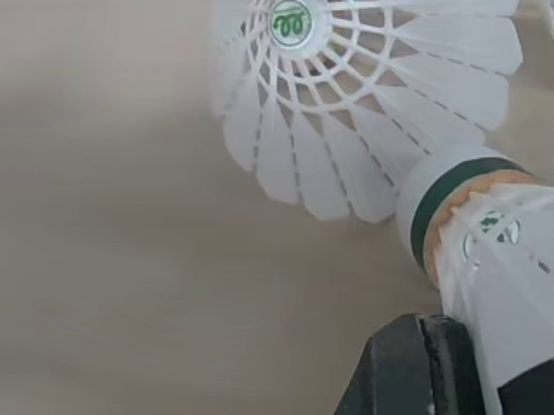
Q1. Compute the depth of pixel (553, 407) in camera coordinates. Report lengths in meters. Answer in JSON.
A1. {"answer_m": 0.063}

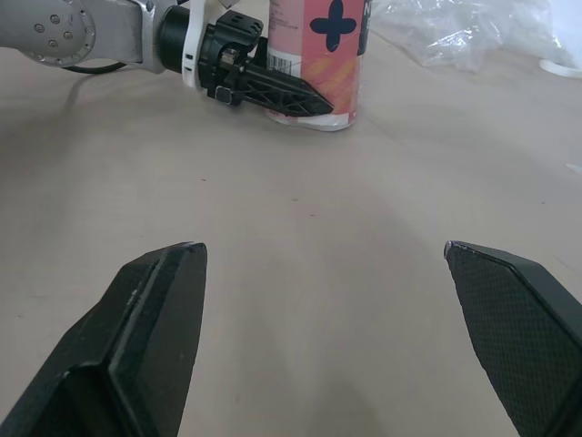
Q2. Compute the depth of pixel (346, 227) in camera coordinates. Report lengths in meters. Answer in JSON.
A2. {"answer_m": 0.211}

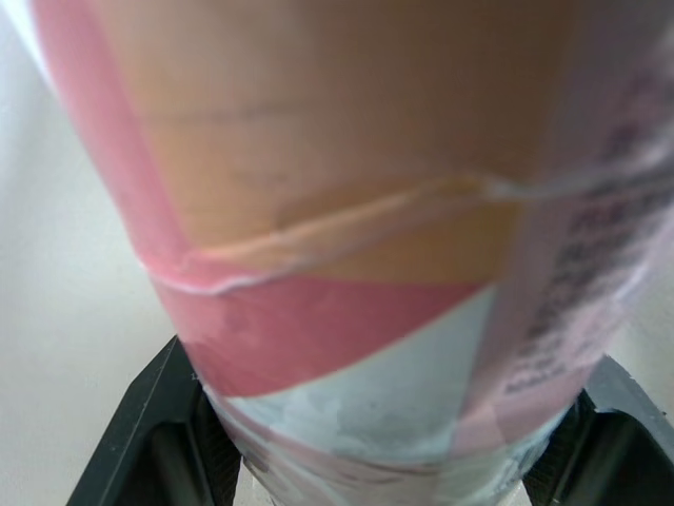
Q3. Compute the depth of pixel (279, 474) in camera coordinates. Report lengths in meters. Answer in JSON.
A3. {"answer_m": 0.065}

